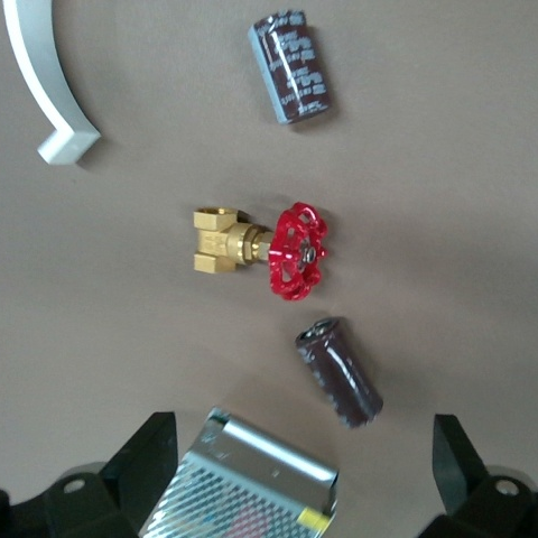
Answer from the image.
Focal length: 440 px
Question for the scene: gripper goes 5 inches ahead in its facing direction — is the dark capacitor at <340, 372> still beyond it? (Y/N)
N
